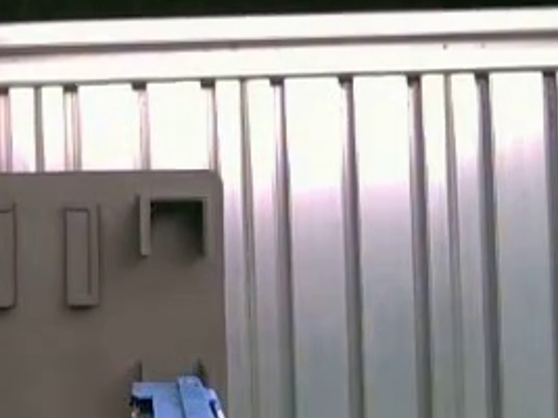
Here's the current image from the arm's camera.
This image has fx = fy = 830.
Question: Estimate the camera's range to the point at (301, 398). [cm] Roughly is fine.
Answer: 48 centimetres

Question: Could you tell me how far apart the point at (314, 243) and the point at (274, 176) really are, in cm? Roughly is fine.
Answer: 4 centimetres

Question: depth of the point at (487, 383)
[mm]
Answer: 497 millimetres

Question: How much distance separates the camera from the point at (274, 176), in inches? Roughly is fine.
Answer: 19 inches

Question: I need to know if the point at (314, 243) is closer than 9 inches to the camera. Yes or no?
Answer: no

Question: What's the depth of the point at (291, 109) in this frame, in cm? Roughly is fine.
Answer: 49 centimetres

